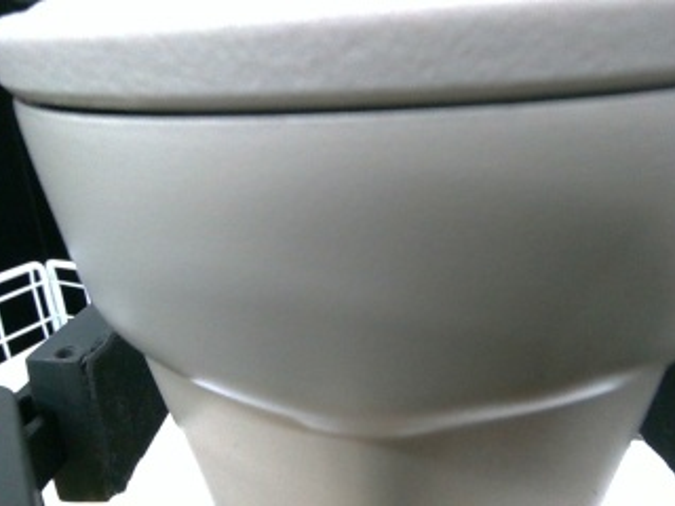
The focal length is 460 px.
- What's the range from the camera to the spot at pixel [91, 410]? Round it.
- Depth: 3 inches.
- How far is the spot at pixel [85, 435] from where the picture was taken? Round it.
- Depth: 3 inches.
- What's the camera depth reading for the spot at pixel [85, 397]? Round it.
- About 3 inches.
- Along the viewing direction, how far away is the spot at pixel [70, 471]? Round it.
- I'd estimate 3 inches.
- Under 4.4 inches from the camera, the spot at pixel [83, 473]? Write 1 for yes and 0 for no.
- 1
